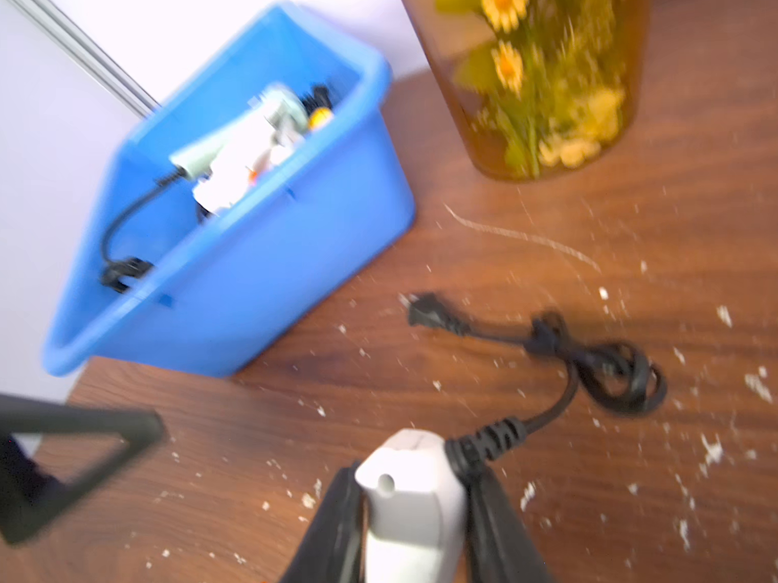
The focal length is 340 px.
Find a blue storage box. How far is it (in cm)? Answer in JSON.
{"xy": [245, 270], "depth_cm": 26.1}
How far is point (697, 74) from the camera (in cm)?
26.7
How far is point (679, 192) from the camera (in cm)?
22.9
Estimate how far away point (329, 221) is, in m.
0.271
